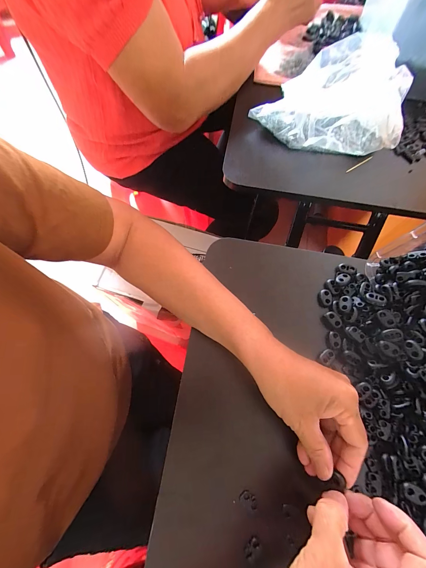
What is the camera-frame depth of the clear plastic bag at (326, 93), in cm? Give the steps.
Opposite edges: (247, 115), (402, 115)
Actual size across the view ≈ 23.9 cm
Size in the image = 402 − 247 = 155 px
Focal length ≈ 250 px
Distance = focal length × actual size / size in the image = 250 × 23.9 / 155 = 38.5 cm
